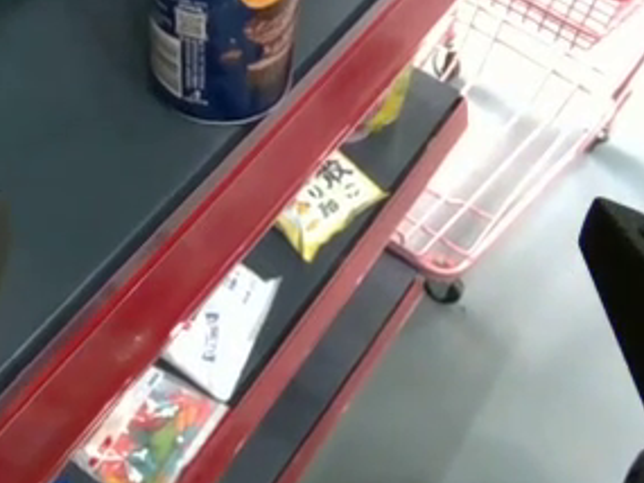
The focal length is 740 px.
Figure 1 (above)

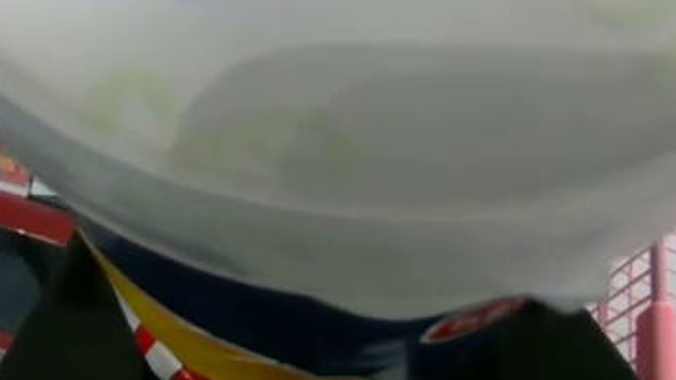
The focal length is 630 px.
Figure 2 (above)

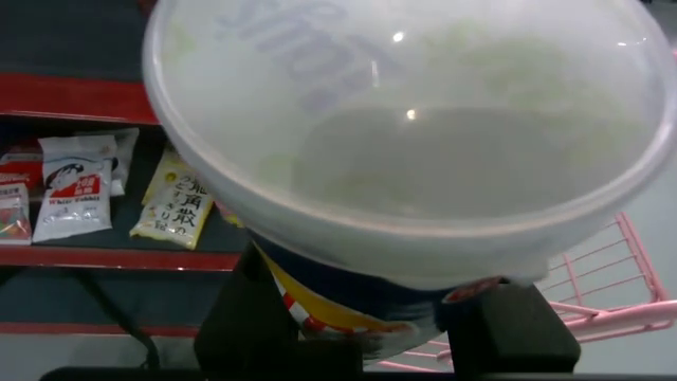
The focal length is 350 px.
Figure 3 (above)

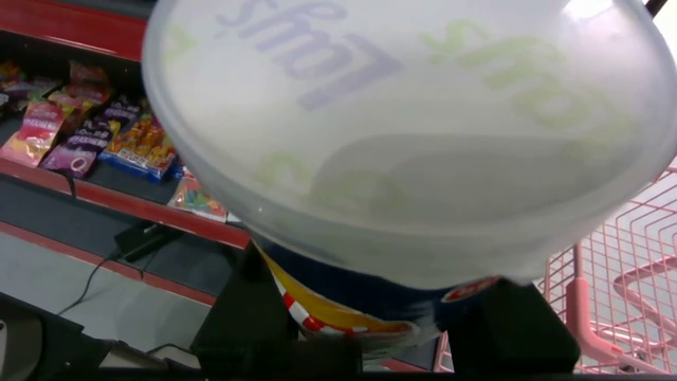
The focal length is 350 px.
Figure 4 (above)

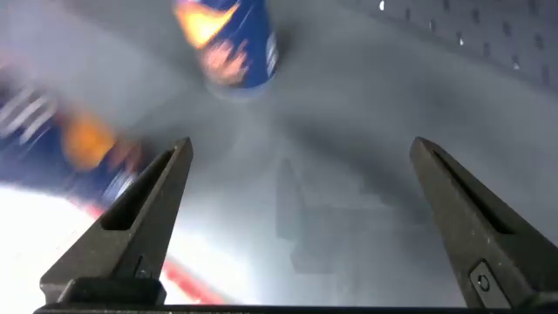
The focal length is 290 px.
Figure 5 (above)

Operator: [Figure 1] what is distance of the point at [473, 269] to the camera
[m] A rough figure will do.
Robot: It's about 1.43 m away.
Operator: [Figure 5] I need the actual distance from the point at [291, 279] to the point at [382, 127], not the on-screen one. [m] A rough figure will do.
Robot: Somewhere around 0.15 m.
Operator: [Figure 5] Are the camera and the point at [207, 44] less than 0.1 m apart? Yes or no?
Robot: no
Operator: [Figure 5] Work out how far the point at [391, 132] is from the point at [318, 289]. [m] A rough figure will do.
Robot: The distance is about 0.14 m.
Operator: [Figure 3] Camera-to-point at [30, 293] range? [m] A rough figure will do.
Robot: Somewhere near 0.98 m.
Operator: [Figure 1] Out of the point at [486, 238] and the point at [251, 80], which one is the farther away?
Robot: The point at [486, 238], I'd say.
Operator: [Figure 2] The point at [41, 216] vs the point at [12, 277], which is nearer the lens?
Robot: the point at [41, 216]
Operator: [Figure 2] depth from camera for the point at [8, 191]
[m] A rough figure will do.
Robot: Depth: 0.63 m.
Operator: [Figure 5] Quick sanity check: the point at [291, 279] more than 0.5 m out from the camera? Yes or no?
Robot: no
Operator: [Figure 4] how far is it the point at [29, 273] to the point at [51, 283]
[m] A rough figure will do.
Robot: approx 0.08 m
